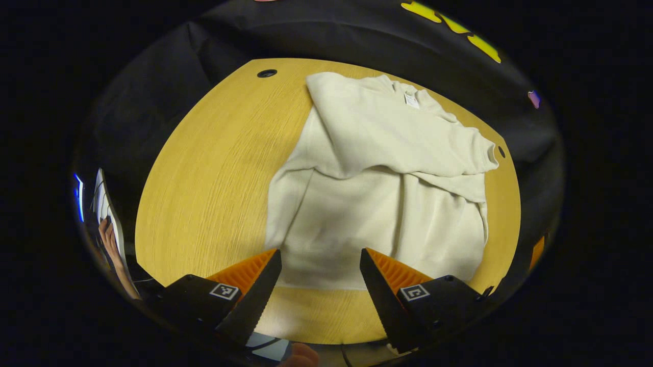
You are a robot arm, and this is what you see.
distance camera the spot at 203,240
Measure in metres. 0.186 metres
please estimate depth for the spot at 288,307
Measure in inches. 6.4 inches
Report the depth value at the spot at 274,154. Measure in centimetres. 23.7 centimetres
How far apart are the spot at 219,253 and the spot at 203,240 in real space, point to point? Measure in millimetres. 36 millimetres
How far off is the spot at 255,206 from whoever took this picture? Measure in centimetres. 20.9 centimetres
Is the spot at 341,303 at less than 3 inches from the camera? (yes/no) no
